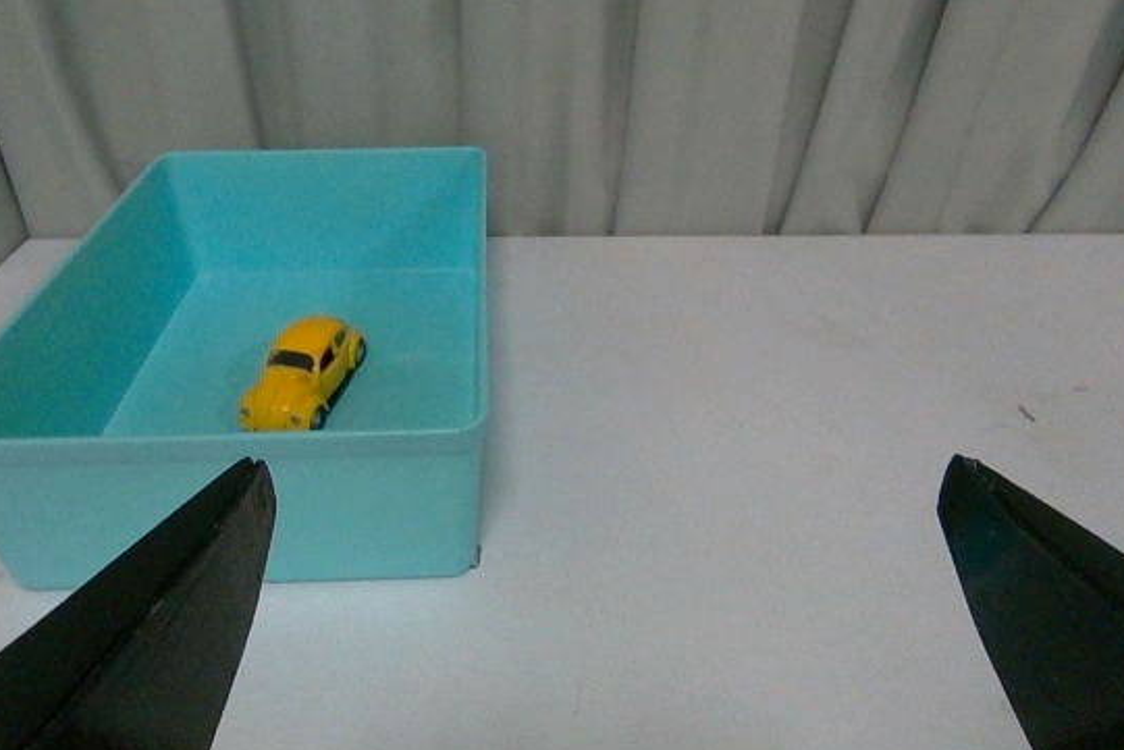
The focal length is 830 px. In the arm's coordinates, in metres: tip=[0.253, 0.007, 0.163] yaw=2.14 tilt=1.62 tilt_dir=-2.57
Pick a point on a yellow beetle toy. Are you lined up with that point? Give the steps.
Yellow beetle toy: at (306, 372)
Spot straight below the gripper: below the picture
Error right in the picture ≈ -0.123 m
Error up in the picture ≈ 0.308 m
Picture right, in the arm's axes = (cos(yaw), sin(yaw)) = (cos(2.14), sin(2.14)) = (-0.539, 0.842)
Picture up, in the arm's axes = (-sin(yaw), cos(yaw)) = (-0.842, -0.539)
Move = error right * picture right + error up * picture up = -0.123 * (-0.539, 0.842) + 0.308 * (-0.842, -0.539) = (-0.193, -0.270) m
New position = tip + move = (0.253, 0.007) + (-0.193, -0.270) = (0.060, -0.263) m
Length of the move = sqrt((-0.193)^2 + (-0.270)^2) = 0.332 m
Lined up (within 0.02 m)? 0.332 >= 0.02, so no
